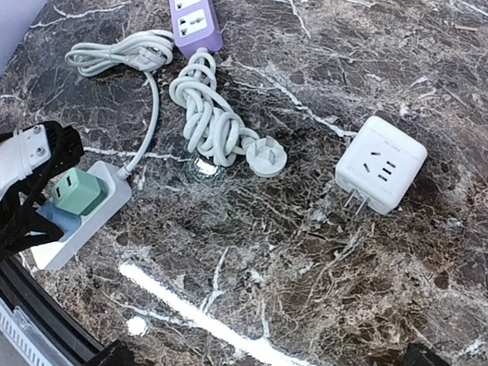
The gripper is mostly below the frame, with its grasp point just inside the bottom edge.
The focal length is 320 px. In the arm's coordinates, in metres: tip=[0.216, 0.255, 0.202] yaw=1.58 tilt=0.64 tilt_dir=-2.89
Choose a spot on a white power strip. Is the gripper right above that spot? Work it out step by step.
White power strip: pixel (51, 256)
Where the gripper would land: (306, 296)
Offset right in the image ≈ -0.292 m
Offset up in the image ≈ 0.029 m
Image right, in the arm's axes = (cos(yaw), sin(yaw)) = (cos(1.58), sin(1.58)) = (-0.009, 1.000)
Image up, in the arm's axes = (-sin(yaw), cos(yaw)) = (-1.000, -0.009)
Move = offset right · image right + offset up · image up = -0.292 · (-0.009, 1.000) + 0.029 · (-1.000, -0.009) = (-0.026, -0.292) m
New position = tip + move = (0.216, 0.255) + (-0.026, -0.292) = (0.190, -0.037) m
Length of the move = √((-0.026)² + (-0.292)²) = 0.293 m
Lined up (within 0.02 m)? 0.293 ≥ 0.02, so no
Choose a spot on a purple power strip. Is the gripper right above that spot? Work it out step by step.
Purple power strip: pixel (195, 23)
Where the gripper would land: (306, 296)
Offset right in the image ≈ -0.113 m
Offset up in the image ≈ 0.295 m
Image right, in the arm's axes = (cos(yaw), sin(yaw)) = (cos(1.58), sin(1.58)) = (-0.009, 1.000)
Image up, in the arm's axes = (-sin(yaw), cos(yaw)) = (-1.000, -0.009)
Move = offset right · image right + offset up · image up = -0.113 · (-0.009, 1.000) + 0.295 · (-1.000, -0.009) = (-0.294, -0.116) m
New position = tip + move = (0.216, 0.255) + (-0.294, -0.116) = (-0.078, 0.139) m
Length of the move = √((-0.294)² + (-0.116)²) = 0.316 m
Lined up (within 0.02 m)? 0.316 ≥ 0.02, so no
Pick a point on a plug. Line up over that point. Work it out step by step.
Plug: pixel (378, 168)
Where the gripper would land: (306, 296)
Offset right in the image ≈ 0.061 m
Offset up in the image ≈ 0.101 m
Image right, in the arm's axes = (cos(yaw), sin(yaw)) = (cos(1.58), sin(1.58)) = (-0.009, 1.000)
Image up, in the arm's axes = (-sin(yaw), cos(yaw)) = (-1.000, -0.009)
Move = offset right · image right + offset up · image up = 0.061 · (-0.009, 1.000) + 0.101 · (-1.000, -0.009) = (-0.102, 0.060) m
New position = tip + move = (0.216, 0.255) + (-0.102, 0.060) = (0.114, 0.315) m
Length of the move = √((-0.102)² + 0.060²) = 0.118 m
Lined up to begin with (within 0.02 m)? 0.118 ≥ 0.02, so no
